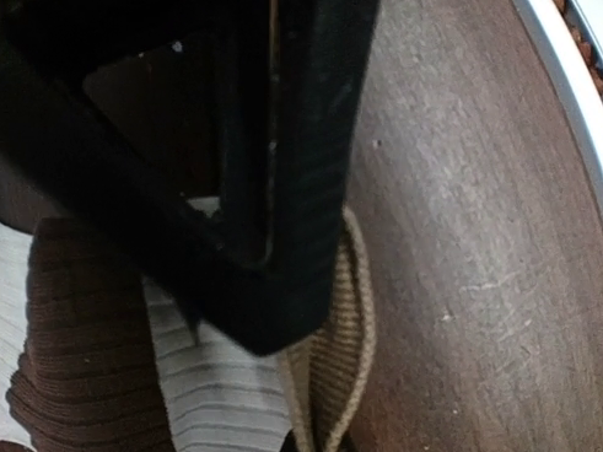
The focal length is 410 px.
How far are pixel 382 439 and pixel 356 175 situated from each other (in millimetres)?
75

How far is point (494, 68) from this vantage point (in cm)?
10.7

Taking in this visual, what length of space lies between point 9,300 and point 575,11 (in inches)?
8.48

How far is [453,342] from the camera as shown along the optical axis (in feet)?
0.34

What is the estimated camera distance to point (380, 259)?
0.355ft

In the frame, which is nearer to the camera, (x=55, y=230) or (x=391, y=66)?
(x=55, y=230)

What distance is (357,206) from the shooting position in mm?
109

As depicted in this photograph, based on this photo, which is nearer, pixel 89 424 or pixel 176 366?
pixel 89 424

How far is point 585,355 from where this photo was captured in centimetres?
10.0

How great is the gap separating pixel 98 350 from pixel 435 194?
0.316 feet

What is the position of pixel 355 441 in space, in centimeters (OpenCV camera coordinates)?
(1.5, 6.1, 10.6)

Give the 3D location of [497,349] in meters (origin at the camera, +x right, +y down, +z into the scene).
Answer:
(0.055, 0.034, 0.103)

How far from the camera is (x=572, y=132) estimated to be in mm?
103

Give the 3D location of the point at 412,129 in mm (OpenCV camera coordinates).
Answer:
(30, -27, 109)

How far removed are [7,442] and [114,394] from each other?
0.271 ft

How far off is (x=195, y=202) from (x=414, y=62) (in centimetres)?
7.4

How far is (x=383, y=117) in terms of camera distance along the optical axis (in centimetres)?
11.0

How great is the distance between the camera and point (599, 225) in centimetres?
10.1

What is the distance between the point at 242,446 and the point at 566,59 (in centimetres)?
15.4

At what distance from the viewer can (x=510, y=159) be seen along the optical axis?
10.5 cm
